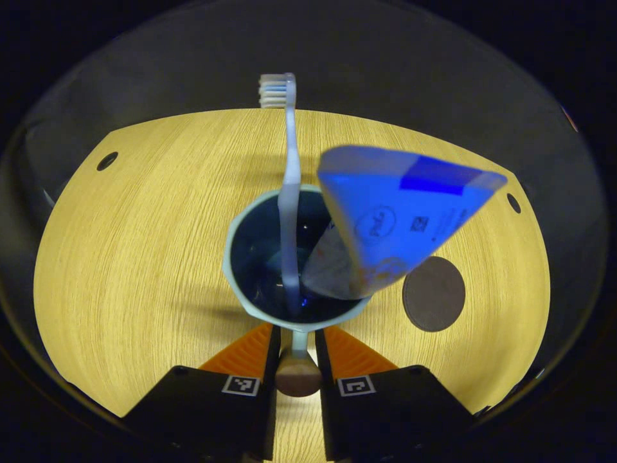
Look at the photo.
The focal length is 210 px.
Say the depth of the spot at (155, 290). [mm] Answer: Estimated at 200 mm.
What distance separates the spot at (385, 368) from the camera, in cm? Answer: Its depth is about 7.4 cm.
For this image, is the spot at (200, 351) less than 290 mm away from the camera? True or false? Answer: True.
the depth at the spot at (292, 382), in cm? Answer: 7.2 cm.
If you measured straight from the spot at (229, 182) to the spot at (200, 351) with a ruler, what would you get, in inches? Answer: That's roughly 10.5 in.
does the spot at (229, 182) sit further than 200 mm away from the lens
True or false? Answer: True.
